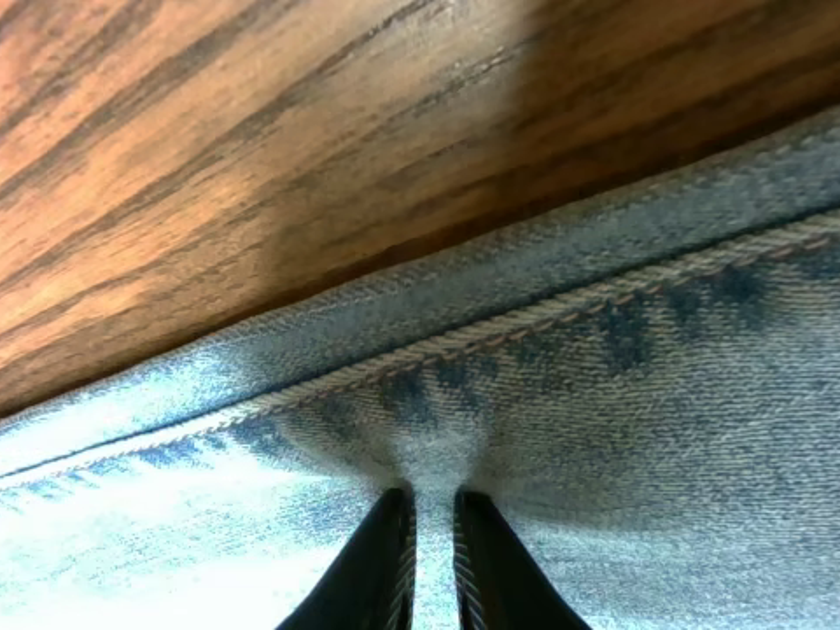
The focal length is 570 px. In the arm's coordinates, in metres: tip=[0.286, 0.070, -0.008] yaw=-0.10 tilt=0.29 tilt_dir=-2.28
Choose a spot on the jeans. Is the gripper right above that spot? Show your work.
Jeans: at (690, 364)
Going straight down, the gripper lands at: (433, 518)
Gap right in the picture ≈ 0.031 m
Gap up in the picture ≈ 0.039 m
Picture right, in the arm's axes = (cos(yaw), sin(yaw)) = (cos(-0.10), sin(-0.10)) = (0.995, -0.100)
Picture up, in the arm's axes = (-sin(yaw), cos(yaw)) = (0.100, 0.995)
Move = gap right × picture right + gap up × picture up = 0.031 × (0.995, -0.100) + 0.039 × (0.100, 0.995) = (0.035, 0.036) m
Goal = tip + move = (0.286, 0.070) + (0.035, 0.036) = (0.321, 0.106) m
Distance to move = √(0.035² + 0.036²) = 0.050 m
Lined up (within 0.02 m)? 0.050 ≥ 0.02, so no
